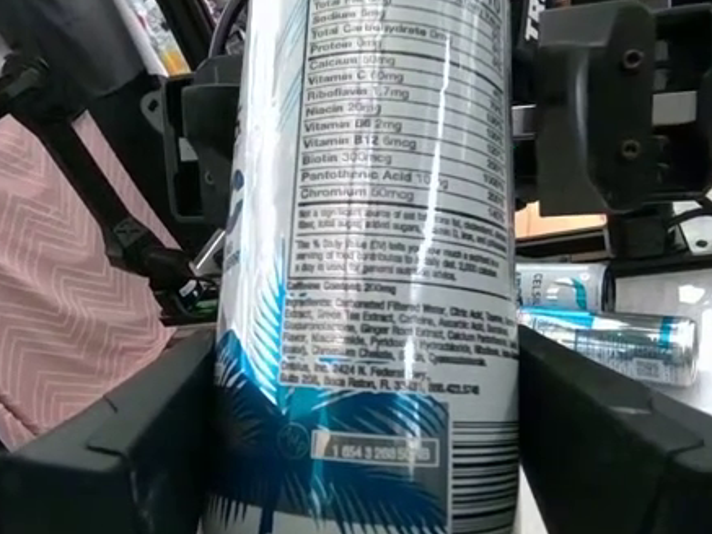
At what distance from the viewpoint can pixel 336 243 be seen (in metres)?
0.081

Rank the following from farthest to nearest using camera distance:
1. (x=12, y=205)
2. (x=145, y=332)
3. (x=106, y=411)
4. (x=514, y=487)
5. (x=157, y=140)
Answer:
(x=157, y=140) > (x=145, y=332) > (x=12, y=205) > (x=514, y=487) > (x=106, y=411)

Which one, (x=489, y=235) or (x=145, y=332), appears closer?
(x=489, y=235)

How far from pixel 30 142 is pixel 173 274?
5.557ft

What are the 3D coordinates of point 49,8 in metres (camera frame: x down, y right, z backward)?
(-1.084, -1.282, -2.084)

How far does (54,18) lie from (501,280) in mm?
2610

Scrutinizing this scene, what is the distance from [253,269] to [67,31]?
2621 mm

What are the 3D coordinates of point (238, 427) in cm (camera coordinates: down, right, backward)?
(2.4, -1.8, -7.9)

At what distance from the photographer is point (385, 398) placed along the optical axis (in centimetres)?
7.6

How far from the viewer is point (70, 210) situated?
208.7cm

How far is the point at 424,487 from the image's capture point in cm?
7.4

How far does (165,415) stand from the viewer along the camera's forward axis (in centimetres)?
6.6

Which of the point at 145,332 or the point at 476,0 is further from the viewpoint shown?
the point at 145,332

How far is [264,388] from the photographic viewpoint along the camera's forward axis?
78 millimetres

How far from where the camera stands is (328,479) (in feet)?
0.238

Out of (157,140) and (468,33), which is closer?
(468,33)

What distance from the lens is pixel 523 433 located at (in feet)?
0.307

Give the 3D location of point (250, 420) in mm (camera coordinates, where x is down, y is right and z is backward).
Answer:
(23, -16, -78)

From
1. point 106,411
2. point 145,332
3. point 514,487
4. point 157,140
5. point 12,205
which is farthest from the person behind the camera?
point 157,140

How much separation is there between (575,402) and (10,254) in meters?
2.199

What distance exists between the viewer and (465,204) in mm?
88

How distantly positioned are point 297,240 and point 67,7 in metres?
2.665

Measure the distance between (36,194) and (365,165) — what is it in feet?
7.482
